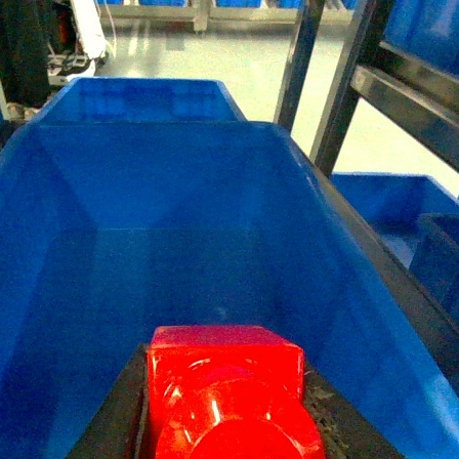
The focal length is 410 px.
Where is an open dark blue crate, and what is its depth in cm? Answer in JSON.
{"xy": [137, 236], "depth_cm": 59.9}
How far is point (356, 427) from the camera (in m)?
0.069
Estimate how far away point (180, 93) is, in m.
0.914
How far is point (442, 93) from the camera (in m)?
0.629
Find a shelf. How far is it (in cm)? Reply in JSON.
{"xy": [302, 61], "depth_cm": 85.5}
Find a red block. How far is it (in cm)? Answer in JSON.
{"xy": [234, 411], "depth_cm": 6.6}
